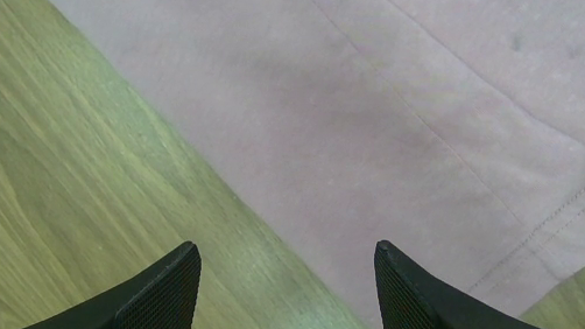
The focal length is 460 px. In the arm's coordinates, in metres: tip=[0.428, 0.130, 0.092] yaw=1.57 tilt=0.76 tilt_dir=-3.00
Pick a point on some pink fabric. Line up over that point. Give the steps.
Pink fabric: pixel (443, 84)
Going straight down, the gripper lands at: (311, 215)
Error right in the picture ≈ 0.061 m
Error up in the picture ≈ 0.060 m
Picture right, in the arm's axes = (cos(yaw), sin(yaw)) = (cos(1.57), sin(1.57)) = (0.001, 1.000)
Picture up, in the arm's axes = (-sin(yaw), cos(yaw)) = (-1.000, 0.001)
Move = error right · picture right + error up · picture up = 0.061 · (0.001, 1.000) + 0.060 · (-1.000, 0.001) = (-0.060, 0.061) m
New position = tip + move = (0.428, 0.130) + (-0.060, 0.061) = (0.368, 0.191) m
Distance to move = √((-0.060)² + 0.061²) = 0.086 m
Lined up already (within 0.02 m)? 0.086 ≥ 0.02, so no
